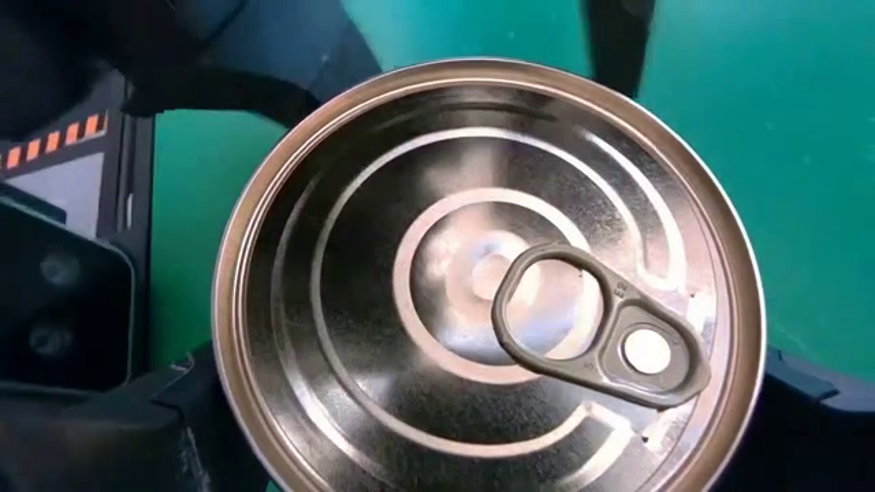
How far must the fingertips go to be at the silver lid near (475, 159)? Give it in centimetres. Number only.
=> 4.2
